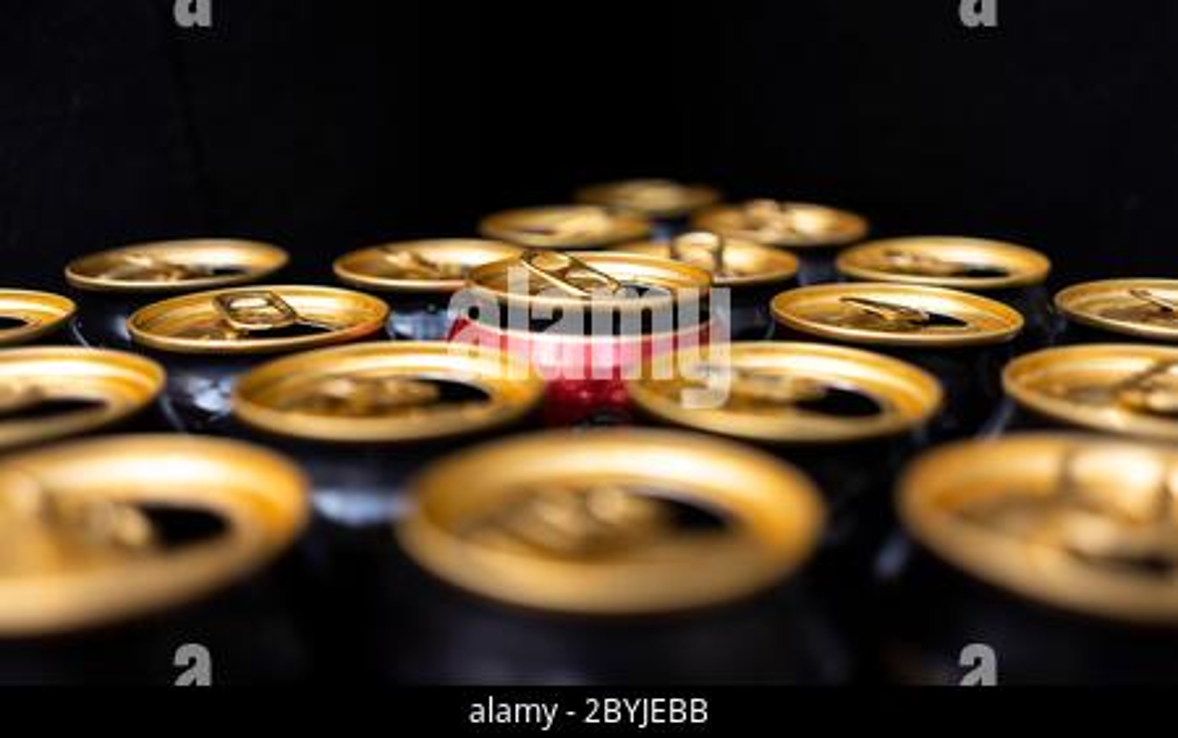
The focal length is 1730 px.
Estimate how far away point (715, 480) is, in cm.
25.4
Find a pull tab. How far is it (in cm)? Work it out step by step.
Pixel: (579, 519)
Edge pixels: (480, 524), (668, 516)
Apparent size = √((668 − 480)² + (524 − 516)²) = 188 px
Physical size ≈ 2.7 cm
Distance = focal length × physical size ÷ apparent size = 1730 × 2.7 ÷ 188 = 24.8 cm
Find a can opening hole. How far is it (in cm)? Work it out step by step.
Pixel: (184, 524)
Edge pixels: (137, 506), (226, 529)
Apparent size = √((226 − 137)² + (529 − 506)²) = 92 px
Physical size ≈ 1.3 cm
Distance = focal length × physical size ÷ apparent size = 1730 × 1.3 ÷ 92 = 24.4 cm
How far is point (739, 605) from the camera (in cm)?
22.3
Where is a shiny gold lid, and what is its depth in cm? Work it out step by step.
Pixel: (613, 519)
Edge pixels: (399, 524), (823, 519)
Apparent size = √((823 − 399)² + (524 − 519)²) = 424 px
Physical size ≈ 6.0 cm
Distance = focal length × physical size ÷ apparent size = 1730 × 6.0 ÷ 424 = 24.5 cm
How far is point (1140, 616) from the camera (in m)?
0.22
